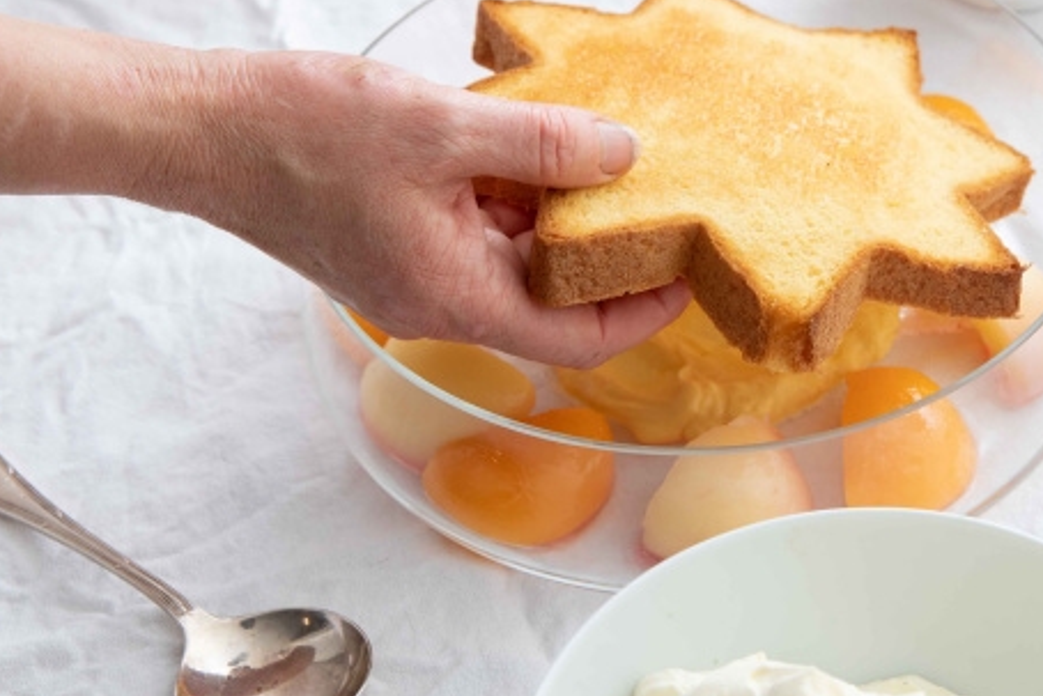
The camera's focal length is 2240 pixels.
> Check the length of the star-shaped pandoro slice @ [759, 171]. [inches] Leave out the unit.
6.4
> What depth does the camera see the glass bowl @ [809, 1] at? [inches] Leave out the unit.
29.3
